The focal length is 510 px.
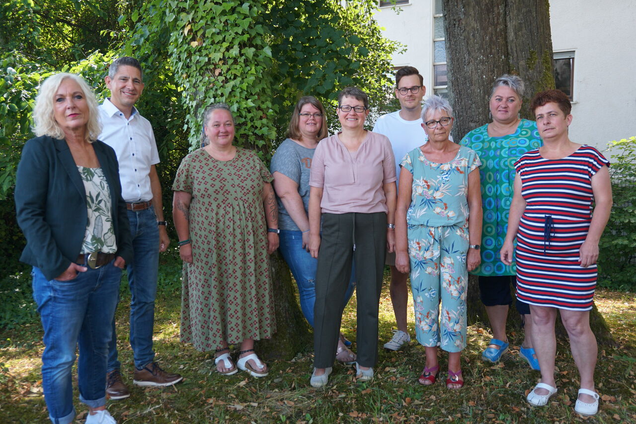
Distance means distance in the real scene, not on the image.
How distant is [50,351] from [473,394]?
2654mm

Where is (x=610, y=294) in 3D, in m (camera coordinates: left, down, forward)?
(-3.90, 1.10, 6.81)

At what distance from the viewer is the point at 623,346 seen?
4.38 m

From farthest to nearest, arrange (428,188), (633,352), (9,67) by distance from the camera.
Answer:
(9,67) → (633,352) → (428,188)

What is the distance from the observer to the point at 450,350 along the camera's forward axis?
138 inches

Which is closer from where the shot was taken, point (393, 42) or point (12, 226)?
point (12, 226)

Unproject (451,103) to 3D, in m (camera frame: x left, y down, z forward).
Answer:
(-1.24, -1.02, 4.76)

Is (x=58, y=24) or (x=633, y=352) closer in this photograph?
(x=633, y=352)

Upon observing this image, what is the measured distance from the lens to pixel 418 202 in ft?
11.6

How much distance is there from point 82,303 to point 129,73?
160cm

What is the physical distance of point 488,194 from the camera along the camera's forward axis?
3742 millimetres

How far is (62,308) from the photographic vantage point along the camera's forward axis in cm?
268

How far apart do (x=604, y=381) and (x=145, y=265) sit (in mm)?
3375

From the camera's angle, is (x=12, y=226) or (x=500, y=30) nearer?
(x=500, y=30)

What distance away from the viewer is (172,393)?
3.67 metres

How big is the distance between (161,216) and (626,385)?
355 centimetres

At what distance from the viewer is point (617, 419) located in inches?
124

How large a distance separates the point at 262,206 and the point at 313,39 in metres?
2.13

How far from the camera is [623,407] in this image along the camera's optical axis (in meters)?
3.28

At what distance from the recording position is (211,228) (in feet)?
12.1

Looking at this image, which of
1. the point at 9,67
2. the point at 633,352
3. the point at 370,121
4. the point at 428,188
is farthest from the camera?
the point at 370,121

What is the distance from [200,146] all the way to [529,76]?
2.87 metres

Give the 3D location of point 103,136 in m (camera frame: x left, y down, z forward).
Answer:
(1.45, -0.51, 3.44)
